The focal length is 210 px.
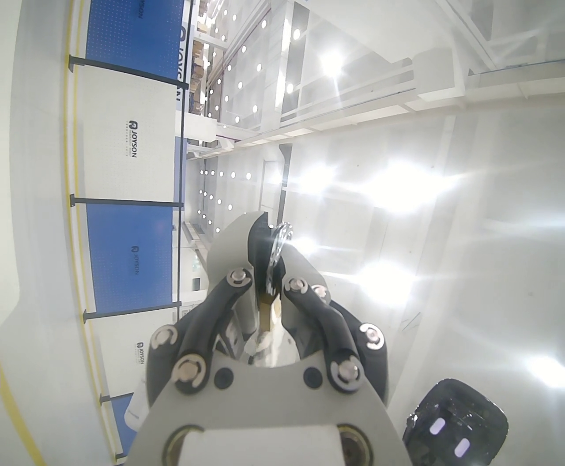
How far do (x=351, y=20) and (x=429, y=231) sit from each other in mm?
4264

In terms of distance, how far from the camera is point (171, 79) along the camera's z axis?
2269 millimetres

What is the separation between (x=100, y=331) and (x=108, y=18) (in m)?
3.58

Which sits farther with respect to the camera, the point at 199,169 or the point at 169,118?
the point at 199,169

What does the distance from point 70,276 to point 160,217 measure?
1157 mm

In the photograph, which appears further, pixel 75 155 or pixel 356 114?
pixel 356 114

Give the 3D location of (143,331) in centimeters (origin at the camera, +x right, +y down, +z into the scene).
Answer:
(-185.3, 140.4, 290.5)

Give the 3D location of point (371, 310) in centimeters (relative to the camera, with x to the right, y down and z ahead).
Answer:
(268.9, 214.1, 572.5)

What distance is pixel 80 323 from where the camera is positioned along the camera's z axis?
2.47 meters

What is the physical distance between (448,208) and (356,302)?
3.40 m

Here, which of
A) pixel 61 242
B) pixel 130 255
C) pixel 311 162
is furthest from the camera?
pixel 311 162

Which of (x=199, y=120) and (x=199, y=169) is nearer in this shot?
(x=199, y=120)

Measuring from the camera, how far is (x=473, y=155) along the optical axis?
3906mm

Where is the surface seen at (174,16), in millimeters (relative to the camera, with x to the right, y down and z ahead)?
(-1061, -2277, 2046)

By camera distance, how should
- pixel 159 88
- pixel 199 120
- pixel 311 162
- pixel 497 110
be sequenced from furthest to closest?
pixel 199 120
pixel 311 162
pixel 497 110
pixel 159 88

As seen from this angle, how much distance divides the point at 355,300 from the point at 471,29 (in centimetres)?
601.4

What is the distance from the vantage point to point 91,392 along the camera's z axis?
2.65 m

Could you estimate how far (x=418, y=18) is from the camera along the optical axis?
2318 millimetres

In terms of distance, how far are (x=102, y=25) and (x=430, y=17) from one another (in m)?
3.69

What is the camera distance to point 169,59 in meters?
2.19

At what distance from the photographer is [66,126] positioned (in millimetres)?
1920

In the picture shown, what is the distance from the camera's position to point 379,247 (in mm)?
5590

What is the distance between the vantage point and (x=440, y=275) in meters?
4.45
